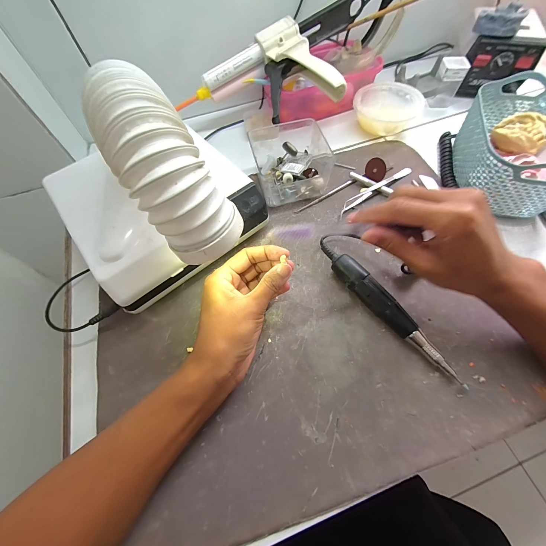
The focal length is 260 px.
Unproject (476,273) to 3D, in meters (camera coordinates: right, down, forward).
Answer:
(0.166, 0.000, 0.209)

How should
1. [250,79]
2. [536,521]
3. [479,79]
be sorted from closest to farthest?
1. [250,79]
2. [479,79]
3. [536,521]

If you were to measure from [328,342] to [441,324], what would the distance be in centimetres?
12.4

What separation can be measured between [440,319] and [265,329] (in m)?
0.190

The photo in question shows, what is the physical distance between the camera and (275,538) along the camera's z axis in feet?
0.674

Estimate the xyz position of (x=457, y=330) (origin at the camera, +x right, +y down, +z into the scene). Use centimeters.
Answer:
(19.6, 6.0, 27.1)

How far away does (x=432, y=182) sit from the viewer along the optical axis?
36.0 centimetres

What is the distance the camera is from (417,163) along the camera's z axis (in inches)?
15.07

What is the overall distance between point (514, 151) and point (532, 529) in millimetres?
1133

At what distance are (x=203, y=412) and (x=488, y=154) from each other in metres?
0.393

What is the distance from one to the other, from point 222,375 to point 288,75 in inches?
16.60

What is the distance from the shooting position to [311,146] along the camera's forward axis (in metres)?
0.382

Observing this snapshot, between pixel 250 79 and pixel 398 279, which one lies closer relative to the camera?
pixel 398 279

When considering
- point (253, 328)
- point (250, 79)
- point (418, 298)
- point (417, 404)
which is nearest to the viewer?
point (253, 328)

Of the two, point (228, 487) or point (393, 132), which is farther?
point (393, 132)

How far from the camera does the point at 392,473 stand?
21.9 cm

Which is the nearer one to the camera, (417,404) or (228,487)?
(228,487)

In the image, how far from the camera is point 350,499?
0.702 ft

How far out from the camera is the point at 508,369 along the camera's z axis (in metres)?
0.251

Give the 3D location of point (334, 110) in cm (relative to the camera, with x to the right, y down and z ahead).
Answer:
(10.6, -28.1, 44.3)

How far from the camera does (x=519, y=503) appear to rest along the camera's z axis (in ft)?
2.646

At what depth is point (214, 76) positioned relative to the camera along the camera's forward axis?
1.205ft

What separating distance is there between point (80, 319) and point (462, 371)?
0.430 m
